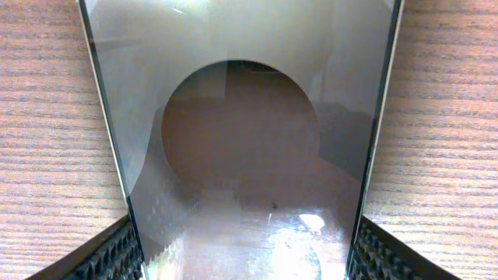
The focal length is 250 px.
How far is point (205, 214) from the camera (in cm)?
8.3
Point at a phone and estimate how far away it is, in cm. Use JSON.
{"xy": [243, 82], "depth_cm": 6.8}
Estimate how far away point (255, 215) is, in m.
0.084
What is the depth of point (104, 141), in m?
0.084
